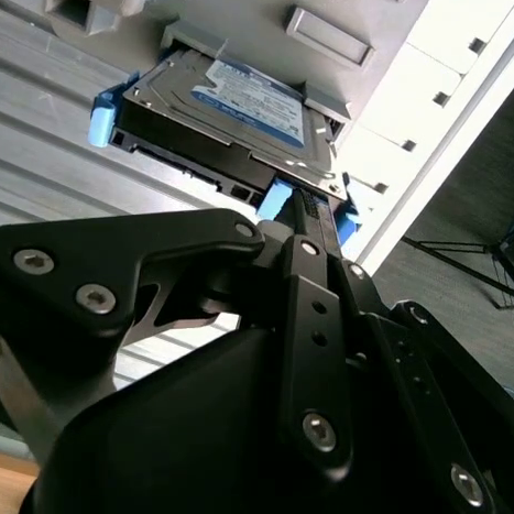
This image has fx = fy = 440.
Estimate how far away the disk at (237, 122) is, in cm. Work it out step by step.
Physical span ≈ 9.9 cm
Edge pixels: (130, 88), (332, 154)
Apparent span = sqrt((332 - 130)^2 + (154 - 88)^2) = 213 px
Depth = focal length * physical span / apparent span = 440 * 9.9 / 213 = 20.5 cm
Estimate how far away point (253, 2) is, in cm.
27.7
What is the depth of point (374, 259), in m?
0.387
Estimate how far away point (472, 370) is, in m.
0.100
